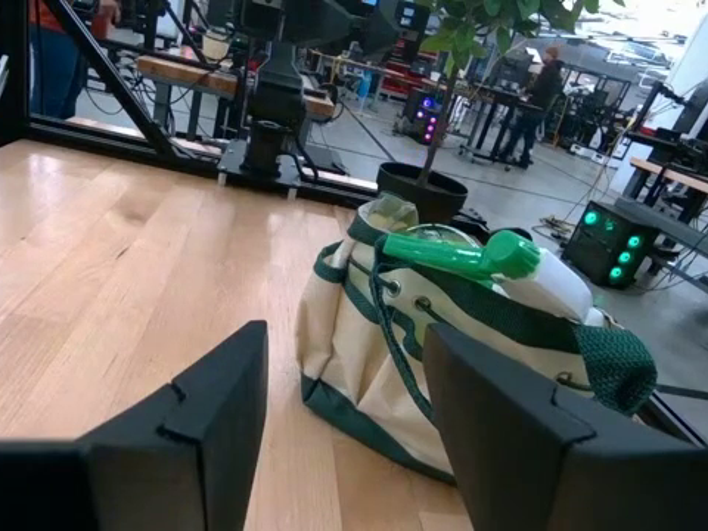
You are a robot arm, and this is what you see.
Q1. Can you tell me the distance from the gripper's fingers to the bag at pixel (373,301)? Round it.
A1. I'd put it at 17 centimeters.

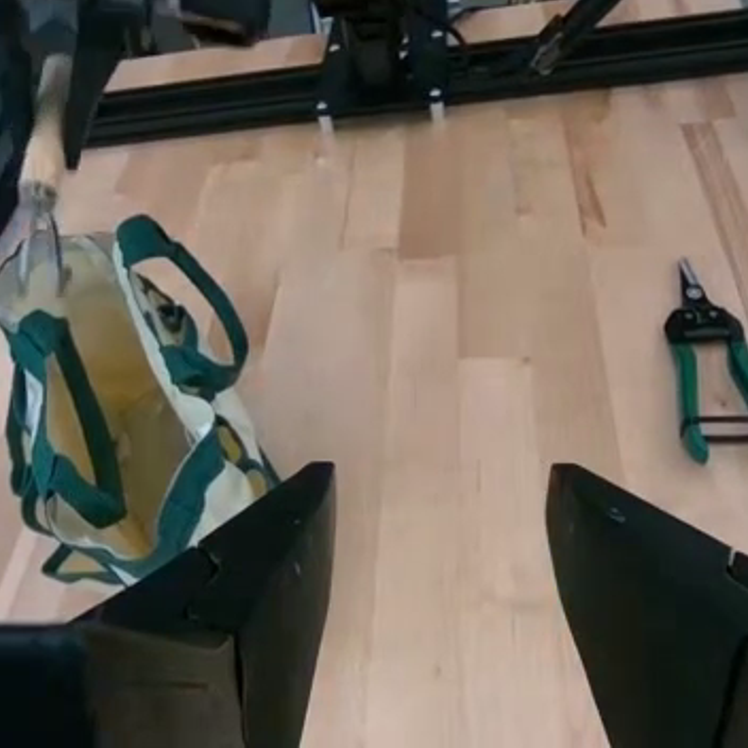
Q2. Can you tell me the distance from the gripper's fingers to the wooden handle? Round it.
A2. I'd put it at 26 centimeters.

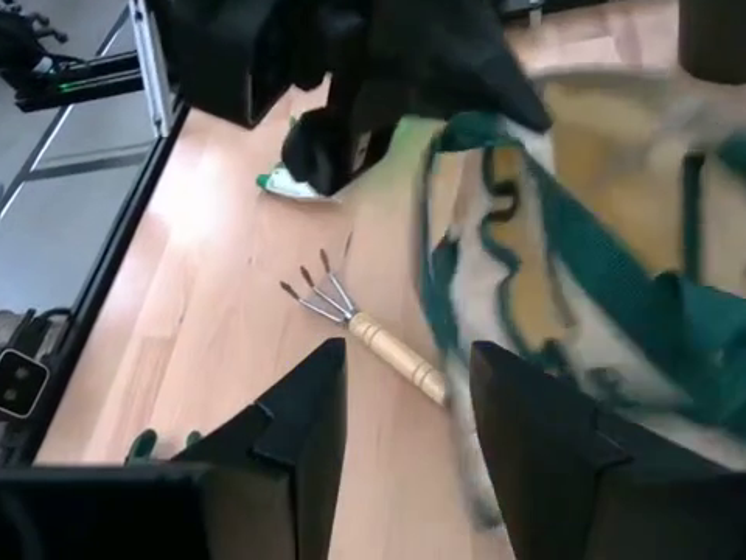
Q3. Can you tell me the distance from the gripper's fingers to the wooden handle? Round it.
A3. I'd put it at 23 centimeters.

